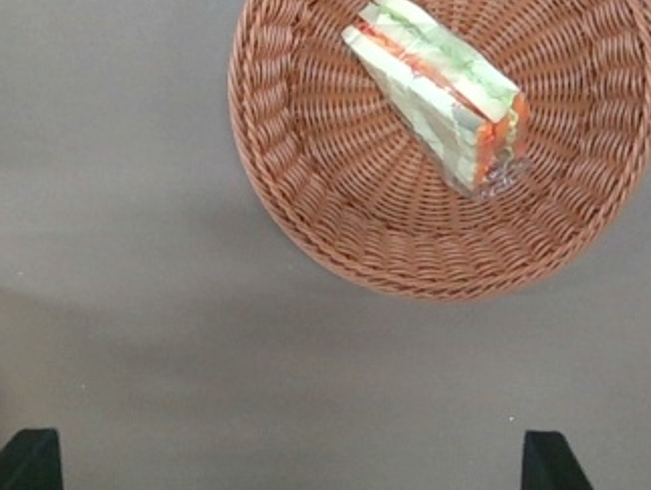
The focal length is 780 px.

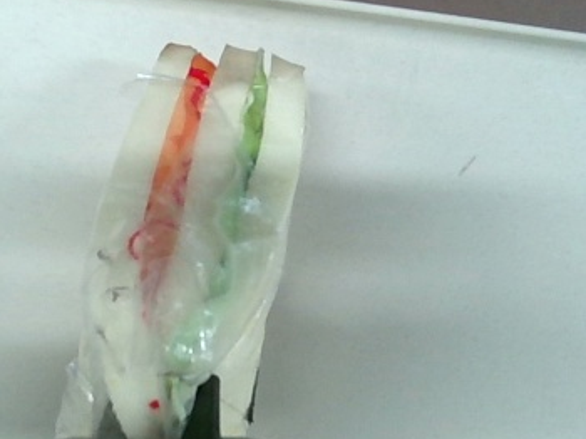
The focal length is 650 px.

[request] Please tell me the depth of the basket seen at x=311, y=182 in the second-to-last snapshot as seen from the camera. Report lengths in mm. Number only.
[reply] 572
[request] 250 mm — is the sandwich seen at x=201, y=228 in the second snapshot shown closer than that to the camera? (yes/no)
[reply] Yes.
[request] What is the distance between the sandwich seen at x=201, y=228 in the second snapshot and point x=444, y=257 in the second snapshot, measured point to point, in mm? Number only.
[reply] 156
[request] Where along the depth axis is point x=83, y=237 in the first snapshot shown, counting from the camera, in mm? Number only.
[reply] 622
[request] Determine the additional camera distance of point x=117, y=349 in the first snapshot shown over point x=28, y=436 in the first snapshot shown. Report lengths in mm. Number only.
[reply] 500
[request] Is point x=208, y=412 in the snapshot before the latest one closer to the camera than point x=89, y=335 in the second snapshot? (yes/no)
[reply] No.
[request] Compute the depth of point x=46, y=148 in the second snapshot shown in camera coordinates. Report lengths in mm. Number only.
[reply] 239
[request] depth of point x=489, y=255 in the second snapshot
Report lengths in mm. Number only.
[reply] 281
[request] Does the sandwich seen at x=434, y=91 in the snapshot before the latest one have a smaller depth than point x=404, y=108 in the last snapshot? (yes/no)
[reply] No.
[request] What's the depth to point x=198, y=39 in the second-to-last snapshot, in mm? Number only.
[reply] 575
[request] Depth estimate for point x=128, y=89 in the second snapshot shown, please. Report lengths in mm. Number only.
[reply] 241
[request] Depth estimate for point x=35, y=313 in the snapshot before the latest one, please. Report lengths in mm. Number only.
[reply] 643
